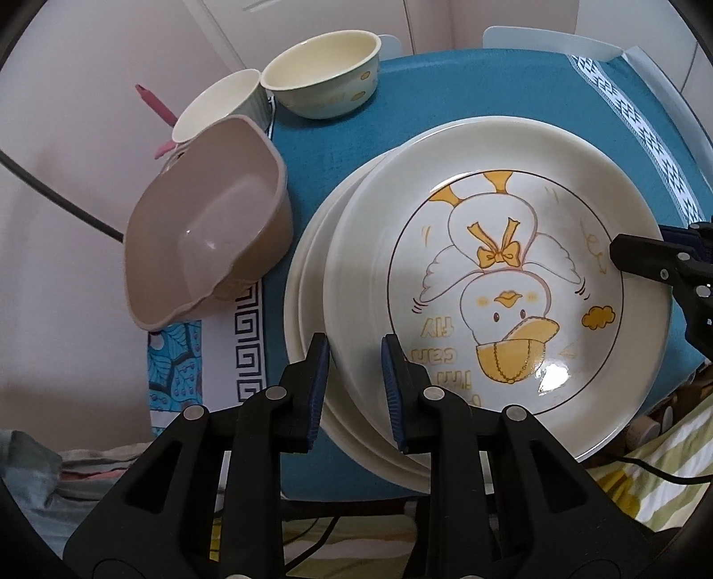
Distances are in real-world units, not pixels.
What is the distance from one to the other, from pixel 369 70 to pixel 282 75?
0.343ft

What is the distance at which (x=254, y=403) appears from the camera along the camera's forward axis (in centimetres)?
6.7

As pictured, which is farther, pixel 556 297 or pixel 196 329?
pixel 196 329

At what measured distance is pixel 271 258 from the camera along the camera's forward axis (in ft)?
0.59

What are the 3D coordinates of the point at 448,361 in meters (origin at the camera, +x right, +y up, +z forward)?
(0.047, -0.040, 0.129)

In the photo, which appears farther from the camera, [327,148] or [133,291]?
[327,148]

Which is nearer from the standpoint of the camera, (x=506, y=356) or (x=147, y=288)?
(x=506, y=356)

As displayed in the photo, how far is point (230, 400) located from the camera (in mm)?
173

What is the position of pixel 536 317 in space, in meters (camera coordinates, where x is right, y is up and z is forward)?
(0.099, -0.019, 0.124)

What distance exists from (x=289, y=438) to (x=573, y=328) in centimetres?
14.9

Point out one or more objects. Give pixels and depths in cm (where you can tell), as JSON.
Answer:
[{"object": "yellow duck drawing", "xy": [490, 276], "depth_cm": 13.5}, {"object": "brown plastic bowl", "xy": [209, 232], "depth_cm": 23.7}, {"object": "cream duck-print bowl", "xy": [325, 75]}, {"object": "white ribbed bowl", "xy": [219, 106], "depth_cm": 26.8}]

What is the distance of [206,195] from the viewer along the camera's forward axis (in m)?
0.24

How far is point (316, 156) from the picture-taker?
0.775ft

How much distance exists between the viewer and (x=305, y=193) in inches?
8.73

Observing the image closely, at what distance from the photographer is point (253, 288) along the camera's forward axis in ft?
0.65

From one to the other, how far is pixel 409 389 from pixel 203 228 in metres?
0.25

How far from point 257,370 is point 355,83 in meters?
0.26

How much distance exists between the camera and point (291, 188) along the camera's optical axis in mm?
228
